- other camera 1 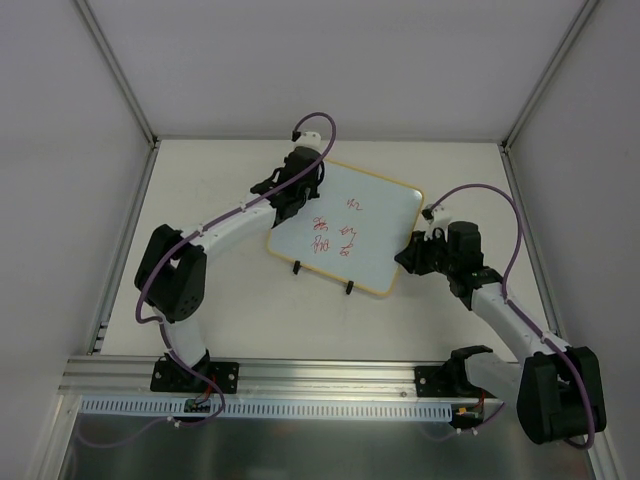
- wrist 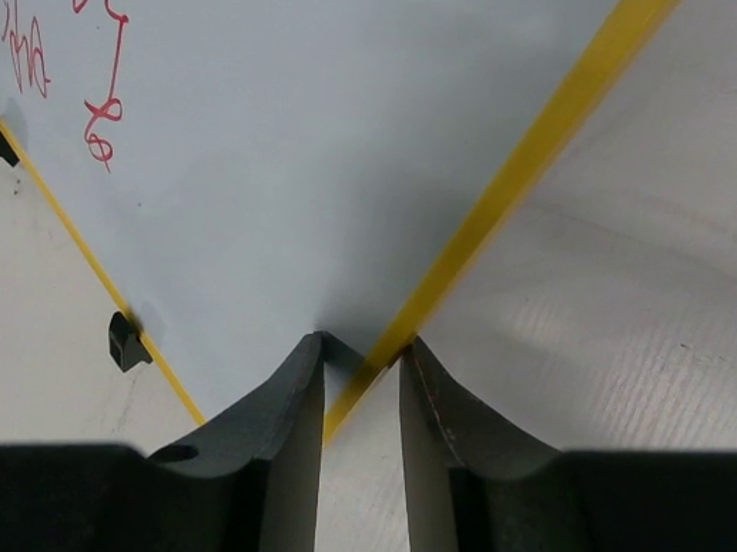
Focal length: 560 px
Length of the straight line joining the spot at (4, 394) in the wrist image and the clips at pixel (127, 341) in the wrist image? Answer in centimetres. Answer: 12.9 centimetres
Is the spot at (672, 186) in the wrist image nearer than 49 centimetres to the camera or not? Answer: yes
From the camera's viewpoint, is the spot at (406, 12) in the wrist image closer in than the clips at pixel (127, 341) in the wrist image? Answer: yes
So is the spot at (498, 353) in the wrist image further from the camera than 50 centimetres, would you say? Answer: no
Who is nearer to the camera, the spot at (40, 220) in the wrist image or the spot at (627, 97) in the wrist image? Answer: the spot at (627, 97) in the wrist image
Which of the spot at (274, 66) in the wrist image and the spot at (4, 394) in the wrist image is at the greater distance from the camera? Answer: the spot at (4, 394) in the wrist image
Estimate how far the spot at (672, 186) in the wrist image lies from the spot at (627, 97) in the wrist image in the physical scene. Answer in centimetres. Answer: 3.8 centimetres
